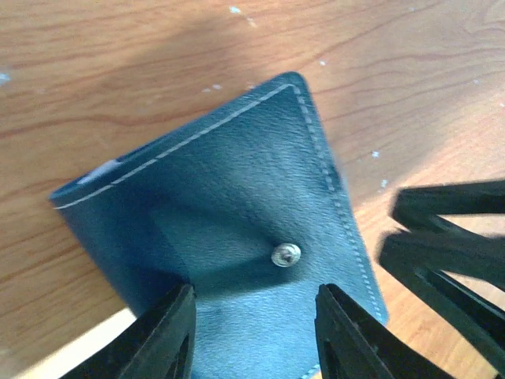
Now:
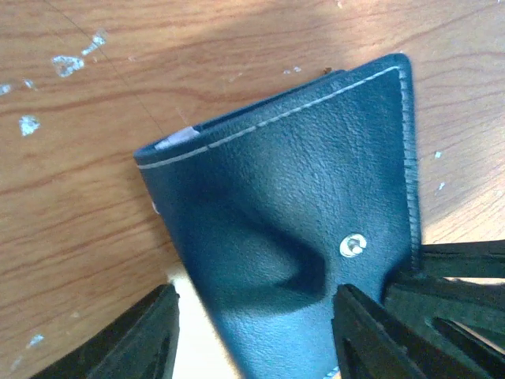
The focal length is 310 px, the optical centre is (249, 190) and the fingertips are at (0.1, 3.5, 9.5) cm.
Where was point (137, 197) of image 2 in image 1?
[60, 226]
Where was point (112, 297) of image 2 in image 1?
[44, 328]
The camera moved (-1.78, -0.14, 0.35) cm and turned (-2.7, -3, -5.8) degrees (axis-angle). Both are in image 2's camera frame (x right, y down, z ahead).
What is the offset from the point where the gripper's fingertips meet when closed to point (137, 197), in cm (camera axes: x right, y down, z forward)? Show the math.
Match in image 1: (60, 226)
Lens distortion: small
Corrected for the turn = (60, 226) rotated by (2.7, 3, 5.8) degrees = (80, 193)
Disparity in x = 80 - 137 = -57 px
Pixels from centre = 80 - 249 = -169 px
Depth = (focal length * move right - pixels from centre * move ahead) / disparity = (310 * (-1.78) - (-169) * 0.35) / (-57) = (-551.8 - (-59.15)) / (-57) = -492.65 / (-57) = 8.6 cm
Right of the camera = (x - centre x) * depth / focal length = (137 - 249) * 8.6 / 310 = -3.1 cm
Down from the camera = (y - centre y) * depth / focal length = (197 - 190) * 8.6 / 310 = 0.2 cm
Offset = (right, down, depth) - fingertips = (-3.1, 0.2, 8.6) - (0.1, 3.5, 9.5) = (-3.2, -3.3, -0.9) cm
If I closed now, would that point be between the fingertips? no
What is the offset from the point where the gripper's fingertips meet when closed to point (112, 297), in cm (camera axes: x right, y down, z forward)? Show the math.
Match in image 1: (44, 328)
Lens distortion: small
Corrected for the turn = (44, 328) rotated by (2.7, 3, 5.8) degrees = (59, 287)
Disparity in x = 59 - 112 = -53 px
Pixels from centre = 59 - 249 = -190 px
Depth = (focal length * move right - pixels from centre * move ahead) / disparity = (310 * (-1.78) - (-190) * 0.35) / (-53) = (-551.8 - (-66.5)) / (-53) = -485.3 / (-53) = 9.2 cm
Right of the camera = (x - centre x) * depth / focal length = (112 - 249) * 9.2 / 310 = -4.1 cm
Down from the camera = (y - centre y) * depth / focal length = (297 - 190) * 9.2 / 310 = 3.2 cm
Offset = (right, down, depth) - fingertips = (-4.1, 3.2, 9.2) - (0.1, 3.5, 9.5) = (-4.2, -0.3, -0.3) cm
If I closed now, would that point be between the fingertips? maybe
